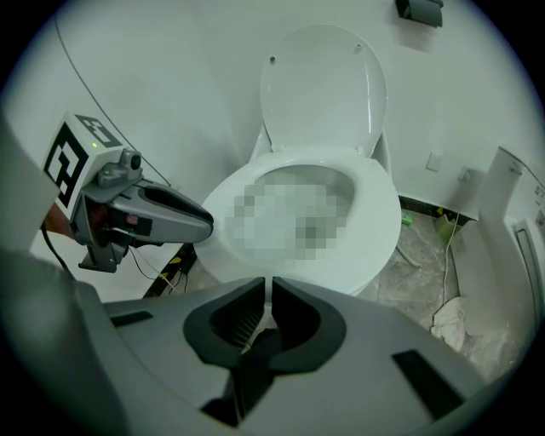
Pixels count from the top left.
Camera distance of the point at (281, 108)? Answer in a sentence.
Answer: I'd say 0.336 m.
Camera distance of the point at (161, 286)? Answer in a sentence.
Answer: I'd say 0.541 m.
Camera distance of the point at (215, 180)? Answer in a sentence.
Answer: I'd say 0.819 m.
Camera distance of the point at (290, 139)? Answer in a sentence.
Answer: I'd say 0.384 m.
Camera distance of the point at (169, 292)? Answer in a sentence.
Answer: I'd say 0.553 m.
